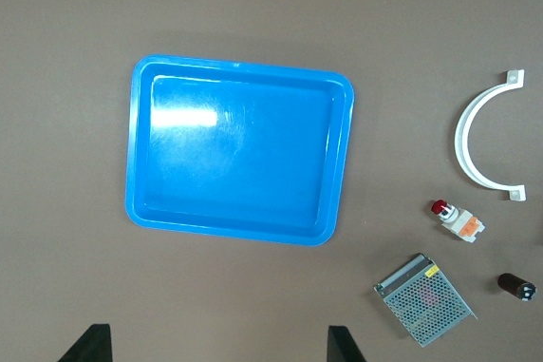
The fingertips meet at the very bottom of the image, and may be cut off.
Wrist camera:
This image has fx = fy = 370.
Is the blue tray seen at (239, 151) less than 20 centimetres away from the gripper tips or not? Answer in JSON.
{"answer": false}
